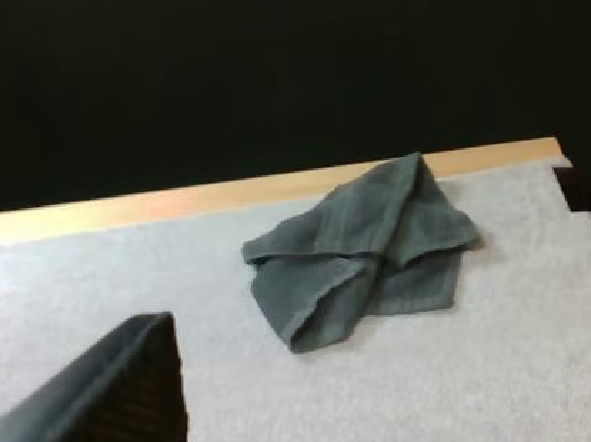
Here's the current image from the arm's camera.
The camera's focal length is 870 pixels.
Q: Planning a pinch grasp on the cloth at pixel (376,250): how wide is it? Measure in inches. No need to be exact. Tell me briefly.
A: To fit around the cloth at pixel (376,250), the fingers should spread 8 inches.
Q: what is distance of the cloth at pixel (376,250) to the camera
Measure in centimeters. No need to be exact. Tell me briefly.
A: The distance from the camera to the cloth at pixel (376,250) is 71 centimeters.
